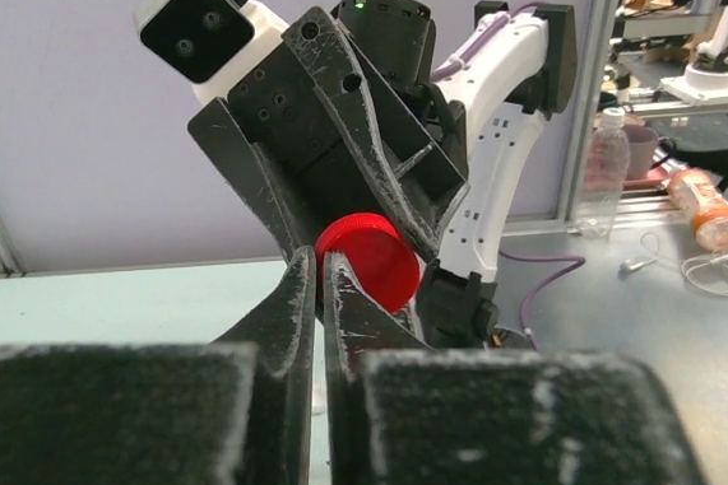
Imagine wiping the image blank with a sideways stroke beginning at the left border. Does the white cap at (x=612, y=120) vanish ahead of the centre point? no
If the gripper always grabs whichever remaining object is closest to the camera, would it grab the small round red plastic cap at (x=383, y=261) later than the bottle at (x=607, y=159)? no
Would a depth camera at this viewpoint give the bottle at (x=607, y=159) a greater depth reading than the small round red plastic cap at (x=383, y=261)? yes
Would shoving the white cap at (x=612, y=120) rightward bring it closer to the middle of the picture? no
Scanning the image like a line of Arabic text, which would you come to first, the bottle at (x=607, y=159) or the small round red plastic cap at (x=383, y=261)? the bottle
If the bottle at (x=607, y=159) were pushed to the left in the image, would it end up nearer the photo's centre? yes
